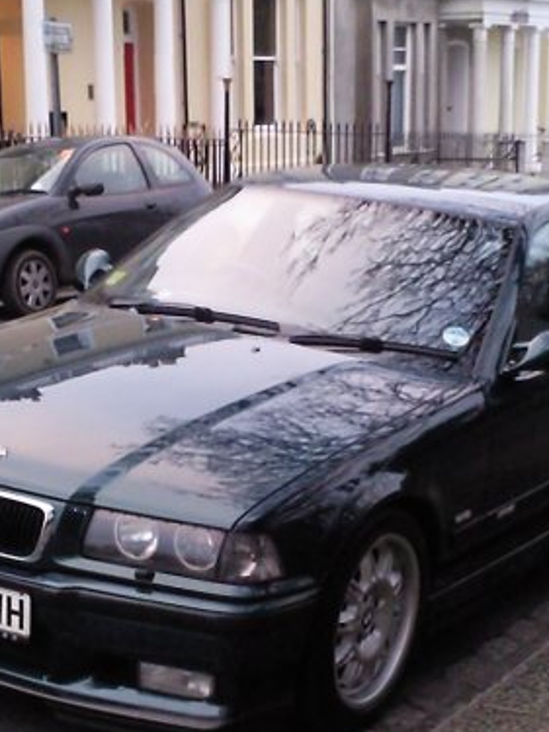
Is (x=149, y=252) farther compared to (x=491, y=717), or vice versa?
(x=149, y=252)

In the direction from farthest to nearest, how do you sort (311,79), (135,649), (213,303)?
(311,79) → (213,303) → (135,649)

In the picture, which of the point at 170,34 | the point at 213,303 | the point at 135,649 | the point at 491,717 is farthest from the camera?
the point at 170,34

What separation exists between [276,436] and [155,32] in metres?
23.2

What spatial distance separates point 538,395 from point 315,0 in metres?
26.9

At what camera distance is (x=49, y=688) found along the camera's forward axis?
4.16 m

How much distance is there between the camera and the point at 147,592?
4.06m

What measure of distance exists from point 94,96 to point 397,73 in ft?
36.3

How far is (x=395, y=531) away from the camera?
460 cm

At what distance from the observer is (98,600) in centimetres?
407

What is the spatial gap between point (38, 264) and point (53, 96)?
10.3m

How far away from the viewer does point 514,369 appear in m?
5.29

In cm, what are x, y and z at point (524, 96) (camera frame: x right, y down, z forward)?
(666, -717, 4071)

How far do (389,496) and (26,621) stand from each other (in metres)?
1.12

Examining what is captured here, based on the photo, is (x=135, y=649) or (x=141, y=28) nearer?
(x=135, y=649)

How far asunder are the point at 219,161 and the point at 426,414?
18.4 metres

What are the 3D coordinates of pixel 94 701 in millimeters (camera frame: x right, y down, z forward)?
(-494, 923, 4121)

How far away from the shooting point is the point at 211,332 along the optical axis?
5383 mm

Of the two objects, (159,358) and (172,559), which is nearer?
(172,559)

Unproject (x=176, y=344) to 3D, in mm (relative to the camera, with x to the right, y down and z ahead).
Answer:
(-337, -73, 5228)

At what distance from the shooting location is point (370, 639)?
4639 millimetres

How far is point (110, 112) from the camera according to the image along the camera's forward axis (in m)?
25.0

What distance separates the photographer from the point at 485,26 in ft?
120
